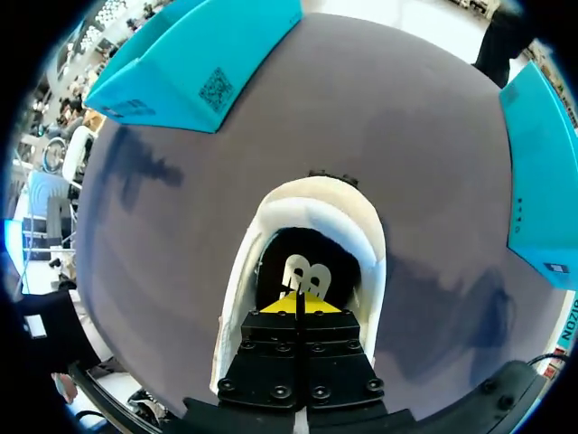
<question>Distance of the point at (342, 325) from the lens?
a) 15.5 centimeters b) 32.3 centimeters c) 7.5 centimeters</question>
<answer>c) 7.5 centimeters</answer>
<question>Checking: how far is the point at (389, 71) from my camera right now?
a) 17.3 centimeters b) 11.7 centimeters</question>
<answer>a) 17.3 centimeters</answer>
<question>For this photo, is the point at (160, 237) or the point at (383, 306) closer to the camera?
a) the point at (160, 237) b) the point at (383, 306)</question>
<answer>b) the point at (383, 306)</answer>
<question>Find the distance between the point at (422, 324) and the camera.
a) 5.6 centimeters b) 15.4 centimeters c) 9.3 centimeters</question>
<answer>b) 15.4 centimeters</answer>
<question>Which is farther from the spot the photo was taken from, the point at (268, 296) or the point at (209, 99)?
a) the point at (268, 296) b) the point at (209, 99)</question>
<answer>b) the point at (209, 99)</answer>
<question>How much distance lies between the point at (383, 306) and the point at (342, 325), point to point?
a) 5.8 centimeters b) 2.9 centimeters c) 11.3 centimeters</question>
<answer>c) 11.3 centimeters</answer>
